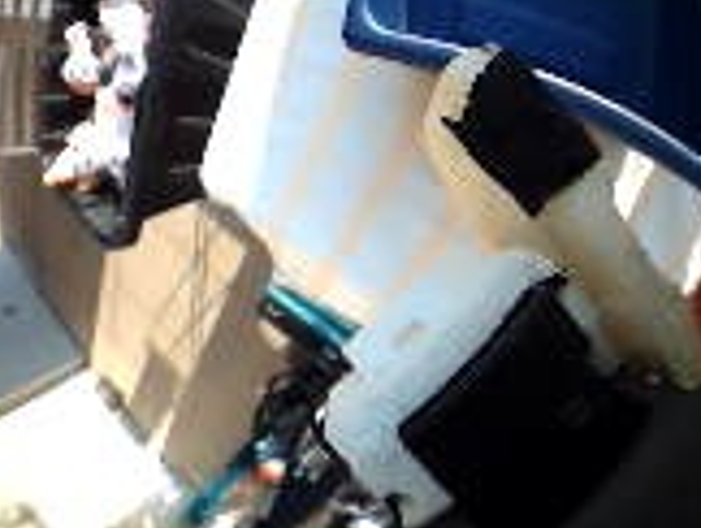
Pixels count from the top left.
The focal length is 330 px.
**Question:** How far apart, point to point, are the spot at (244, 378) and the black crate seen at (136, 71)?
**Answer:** 5.3 feet

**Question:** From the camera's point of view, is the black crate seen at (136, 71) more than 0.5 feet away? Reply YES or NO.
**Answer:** YES

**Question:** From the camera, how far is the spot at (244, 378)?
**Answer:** 5.4 feet

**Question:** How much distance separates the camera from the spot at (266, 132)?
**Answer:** 1.0 feet

